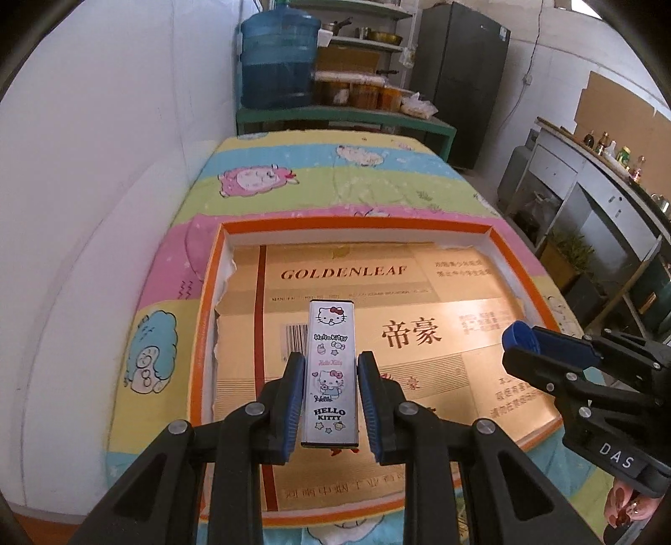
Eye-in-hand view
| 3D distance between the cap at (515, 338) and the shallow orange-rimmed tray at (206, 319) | 20.4 cm. |
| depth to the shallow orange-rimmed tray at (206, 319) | 16.1 cm. |
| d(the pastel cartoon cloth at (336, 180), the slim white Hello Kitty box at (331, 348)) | 29.7 cm. |
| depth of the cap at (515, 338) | 13.1 cm. |
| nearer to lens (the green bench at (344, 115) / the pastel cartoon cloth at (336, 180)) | The pastel cartoon cloth. |
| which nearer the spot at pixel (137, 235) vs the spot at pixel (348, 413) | The spot at pixel (348, 413). |
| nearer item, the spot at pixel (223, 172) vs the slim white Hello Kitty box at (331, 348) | The slim white Hello Kitty box at (331, 348). |
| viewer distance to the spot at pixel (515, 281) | 23.0 cm. |
